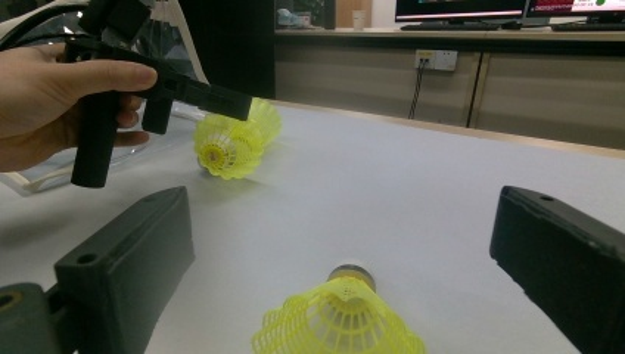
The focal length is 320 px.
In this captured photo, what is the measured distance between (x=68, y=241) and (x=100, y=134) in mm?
83

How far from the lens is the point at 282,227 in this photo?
24.9 cm

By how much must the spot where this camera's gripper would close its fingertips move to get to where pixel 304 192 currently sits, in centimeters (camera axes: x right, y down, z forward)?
(-1.6, 0.8, 18.4)

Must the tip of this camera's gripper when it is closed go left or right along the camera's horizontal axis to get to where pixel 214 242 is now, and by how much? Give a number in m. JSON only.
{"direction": "left", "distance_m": 0.080}

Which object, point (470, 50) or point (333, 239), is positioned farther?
point (470, 50)

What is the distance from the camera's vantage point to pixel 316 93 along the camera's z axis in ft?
5.938

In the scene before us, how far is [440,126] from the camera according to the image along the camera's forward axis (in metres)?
0.526

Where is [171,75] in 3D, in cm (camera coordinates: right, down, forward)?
(-10.7, -7.7, 24.3)

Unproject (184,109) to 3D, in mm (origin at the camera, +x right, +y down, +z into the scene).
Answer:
(-203, -107, 511)

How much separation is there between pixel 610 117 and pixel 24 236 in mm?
1638

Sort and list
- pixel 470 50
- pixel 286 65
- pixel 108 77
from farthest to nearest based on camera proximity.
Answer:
pixel 286 65
pixel 470 50
pixel 108 77

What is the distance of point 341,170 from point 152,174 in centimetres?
19.9

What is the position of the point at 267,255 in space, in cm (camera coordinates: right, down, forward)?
(-3.1, 5.4, 22.0)

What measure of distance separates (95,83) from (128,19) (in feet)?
0.209

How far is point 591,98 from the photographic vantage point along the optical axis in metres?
1.183

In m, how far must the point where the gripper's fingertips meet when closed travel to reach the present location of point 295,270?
0.111

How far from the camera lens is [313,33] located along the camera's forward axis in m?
1.653

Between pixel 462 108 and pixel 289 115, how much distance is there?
45.91 inches

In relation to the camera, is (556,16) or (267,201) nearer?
(267,201)

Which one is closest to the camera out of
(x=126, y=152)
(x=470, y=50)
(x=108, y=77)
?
(x=108, y=77)

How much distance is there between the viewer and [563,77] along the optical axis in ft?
3.951

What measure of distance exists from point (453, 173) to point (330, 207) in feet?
0.459

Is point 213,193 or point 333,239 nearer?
point 333,239

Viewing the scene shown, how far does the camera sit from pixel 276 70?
6.202 ft

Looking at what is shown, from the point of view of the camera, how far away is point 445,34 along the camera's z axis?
1359mm

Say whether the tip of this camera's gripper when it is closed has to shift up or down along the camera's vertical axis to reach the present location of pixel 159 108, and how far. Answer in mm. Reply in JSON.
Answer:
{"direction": "up", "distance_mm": 61}

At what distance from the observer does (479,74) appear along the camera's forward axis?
4.393 feet
